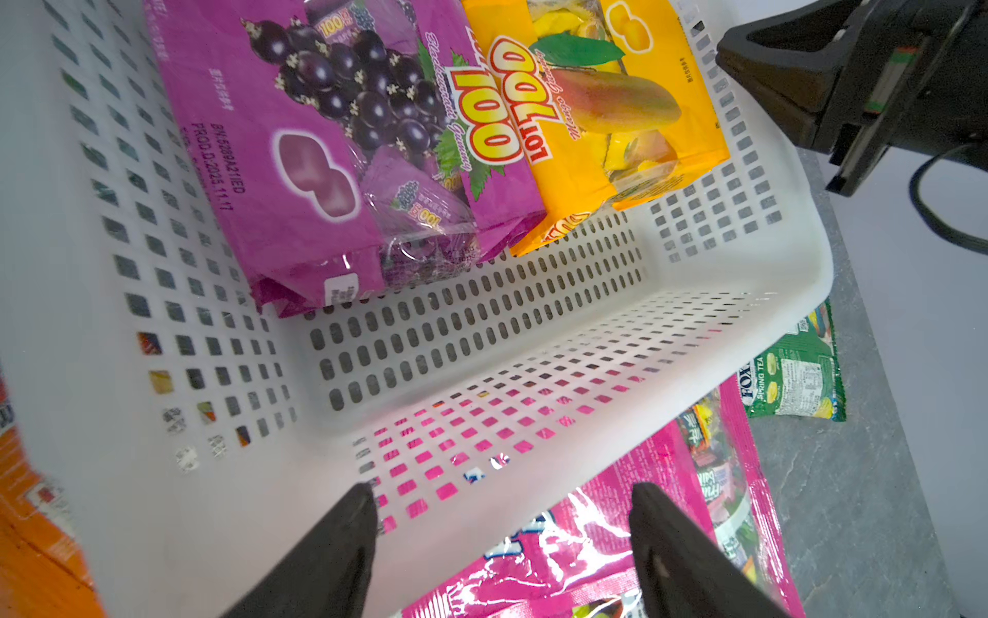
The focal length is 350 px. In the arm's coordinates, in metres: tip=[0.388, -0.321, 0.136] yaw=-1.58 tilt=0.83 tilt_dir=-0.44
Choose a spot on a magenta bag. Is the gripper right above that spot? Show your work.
Magenta bag: at (365, 189)
Spot straight below the gripper: (479, 490)
Error right in the image: about -0.040 m
Error up in the image: about 0.108 m
Image right, in the arm's axes = (cos(yaw), sin(yaw)) = (cos(-1.58), sin(-1.58)) = (-0.009, -1.000)
Image up, in the arm's axes = (-sin(yaw), cos(yaw)) = (1.000, -0.009)
Move = error right * image right + error up * image up = -0.040 * (-0.009, -1.000) + 0.108 * (1.000, -0.009) = (0.108, 0.039) m
Target = tip + move = (0.388, -0.321) + (0.108, 0.039) = (0.496, -0.282) m
Length of the move = sqrt(0.108^2 + 0.039^2) = 0.115 m
Lined up (within 0.02 m)? 0.115 >= 0.02, so no
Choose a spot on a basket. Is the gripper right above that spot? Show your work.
Basket: at (204, 417)
Spot straight below the gripper: (479, 490)
Error right in the image: about -0.080 m
Error up in the image: about 0.020 m
Image right, in the arm's axes = (cos(yaw), sin(yaw)) = (cos(-1.58), sin(-1.58)) = (-0.009, -1.000)
Image up, in the arm's axes = (-sin(yaw), cos(yaw)) = (1.000, -0.009)
Move = error right * image right + error up * image up = -0.080 * (-0.009, -1.000) + 0.020 * (1.000, -0.009) = (0.021, 0.080) m
Target = tip + move = (0.388, -0.321) + (0.021, 0.080) = (0.409, -0.241) m
Length of the move = sqrt(0.021^2 + 0.080^2) = 0.083 m
Lined up (within 0.02 m)? 0.083 >= 0.02, so no
